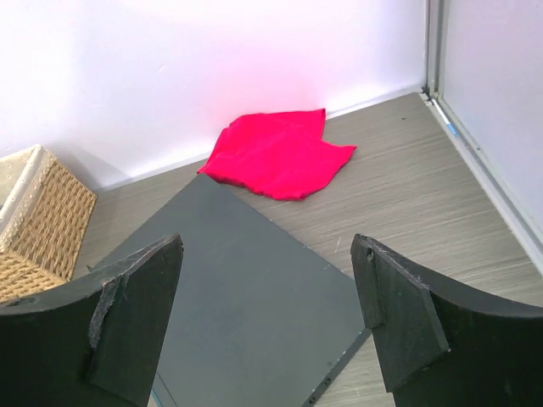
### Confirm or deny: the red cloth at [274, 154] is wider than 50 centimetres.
No

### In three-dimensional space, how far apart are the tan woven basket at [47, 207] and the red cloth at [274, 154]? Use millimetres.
476

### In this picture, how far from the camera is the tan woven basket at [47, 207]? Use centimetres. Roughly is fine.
67

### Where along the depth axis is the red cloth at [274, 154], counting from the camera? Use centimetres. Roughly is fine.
66

